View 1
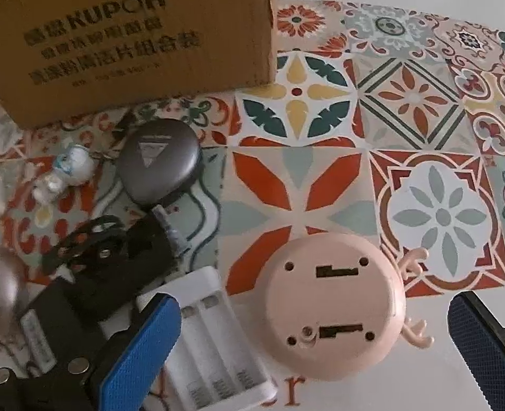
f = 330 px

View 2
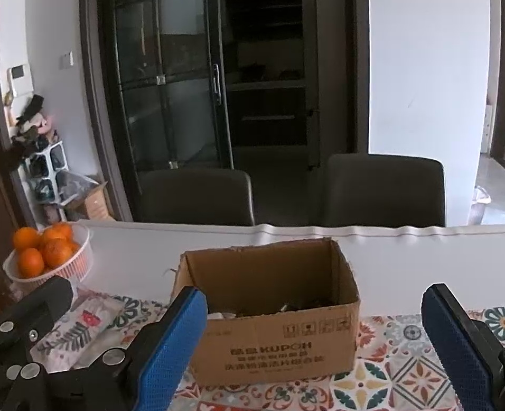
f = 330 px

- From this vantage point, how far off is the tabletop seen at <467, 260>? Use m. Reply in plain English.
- 0.588 meters, roughly.
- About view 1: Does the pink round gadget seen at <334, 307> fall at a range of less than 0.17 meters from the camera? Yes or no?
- yes
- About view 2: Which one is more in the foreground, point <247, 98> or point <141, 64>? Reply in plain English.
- Looks like point <141, 64>.
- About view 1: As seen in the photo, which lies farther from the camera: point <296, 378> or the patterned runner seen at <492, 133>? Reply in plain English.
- The patterned runner seen at <492, 133>, it's more distant.
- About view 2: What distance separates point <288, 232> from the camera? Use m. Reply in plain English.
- It's about 0.791 meters away.
